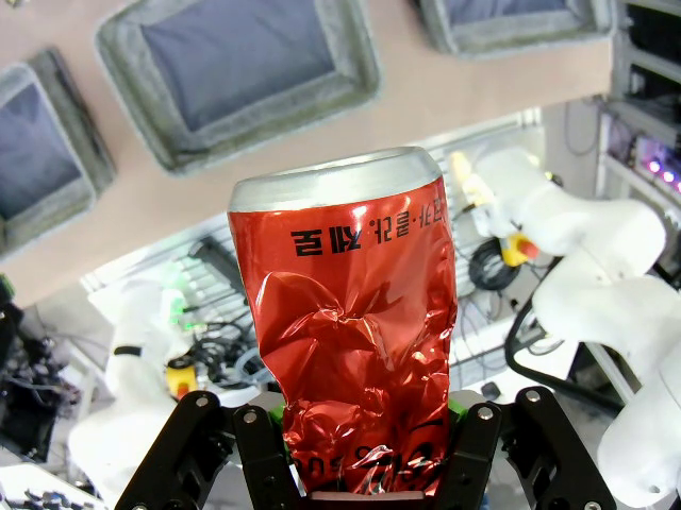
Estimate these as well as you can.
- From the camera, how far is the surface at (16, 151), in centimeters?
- ~41 cm.
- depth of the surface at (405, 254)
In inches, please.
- ~4 in.
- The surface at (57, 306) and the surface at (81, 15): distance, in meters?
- ~1.83 m.
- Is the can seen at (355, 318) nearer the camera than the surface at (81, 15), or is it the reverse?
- The can seen at (355, 318).
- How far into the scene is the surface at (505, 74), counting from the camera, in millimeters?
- ~501 mm.
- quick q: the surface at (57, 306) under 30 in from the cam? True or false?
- False.
